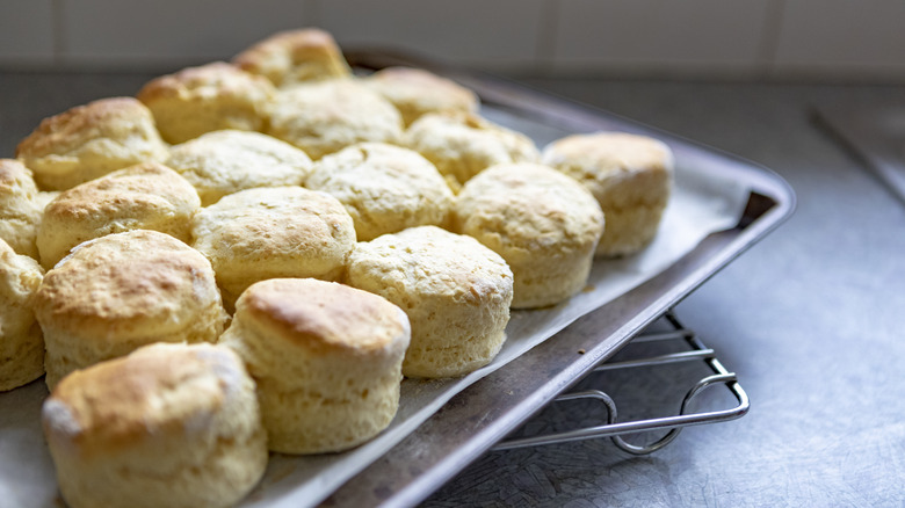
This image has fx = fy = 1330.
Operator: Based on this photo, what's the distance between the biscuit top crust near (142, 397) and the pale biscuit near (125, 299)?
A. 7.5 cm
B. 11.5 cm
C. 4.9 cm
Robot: C
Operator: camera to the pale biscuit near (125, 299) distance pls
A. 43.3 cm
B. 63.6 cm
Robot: A
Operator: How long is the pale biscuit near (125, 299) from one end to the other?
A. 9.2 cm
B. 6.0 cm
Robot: B
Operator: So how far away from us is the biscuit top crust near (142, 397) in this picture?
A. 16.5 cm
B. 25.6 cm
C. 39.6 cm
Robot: C
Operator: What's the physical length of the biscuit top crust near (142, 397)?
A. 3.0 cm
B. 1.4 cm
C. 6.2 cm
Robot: C
